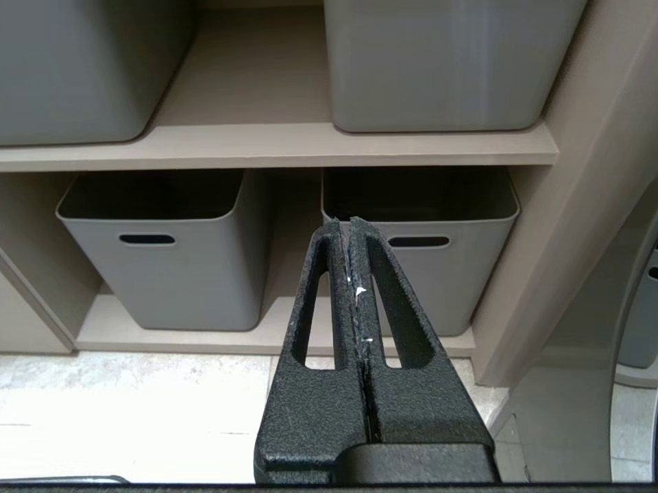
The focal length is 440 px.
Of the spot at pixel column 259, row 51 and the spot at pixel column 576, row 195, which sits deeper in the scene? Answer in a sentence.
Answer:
My answer is the spot at pixel column 259, row 51.
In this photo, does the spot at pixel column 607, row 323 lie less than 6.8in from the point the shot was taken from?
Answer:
no
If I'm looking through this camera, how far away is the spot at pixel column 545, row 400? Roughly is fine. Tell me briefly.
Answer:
About 20in from the camera.
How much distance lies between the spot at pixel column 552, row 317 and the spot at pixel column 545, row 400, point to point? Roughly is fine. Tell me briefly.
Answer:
About 6in.
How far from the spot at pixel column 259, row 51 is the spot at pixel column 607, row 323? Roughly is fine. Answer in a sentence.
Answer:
It comes to 23in.
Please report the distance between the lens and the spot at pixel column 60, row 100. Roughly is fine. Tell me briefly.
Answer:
About 18in.
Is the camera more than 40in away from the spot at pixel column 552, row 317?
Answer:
no
